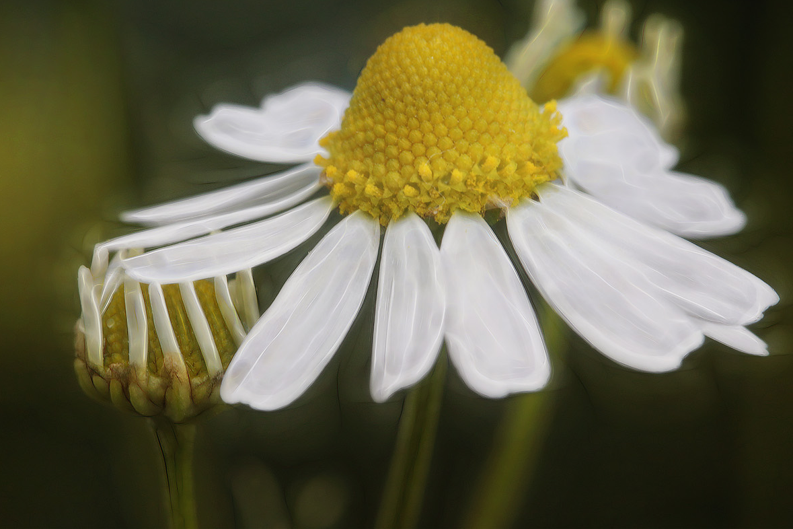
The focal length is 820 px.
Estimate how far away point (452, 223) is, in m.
0.026
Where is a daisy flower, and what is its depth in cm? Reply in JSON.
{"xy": [440, 189], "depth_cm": 2.7}
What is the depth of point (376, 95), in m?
0.028
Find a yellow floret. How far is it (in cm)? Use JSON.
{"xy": [440, 132], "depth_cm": 2.8}
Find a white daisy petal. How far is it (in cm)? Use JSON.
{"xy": [669, 261], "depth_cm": 2.6}
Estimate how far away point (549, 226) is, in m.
0.027
